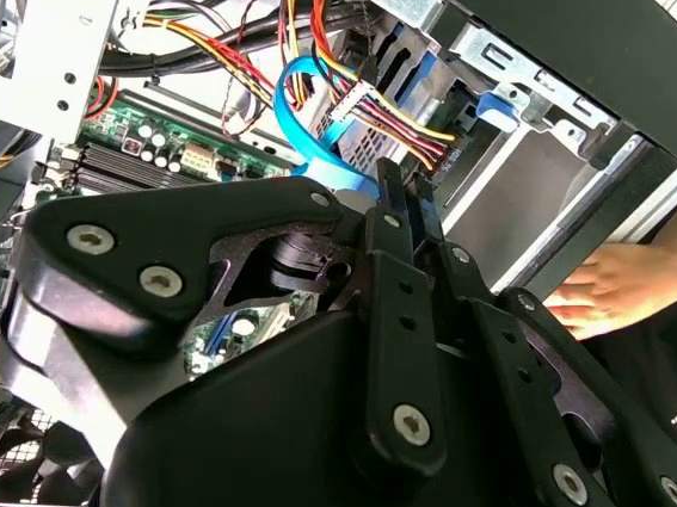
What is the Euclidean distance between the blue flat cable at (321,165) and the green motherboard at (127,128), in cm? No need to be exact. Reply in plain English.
The actual distance between the blue flat cable at (321,165) and the green motherboard at (127,128) is close to 21 cm.
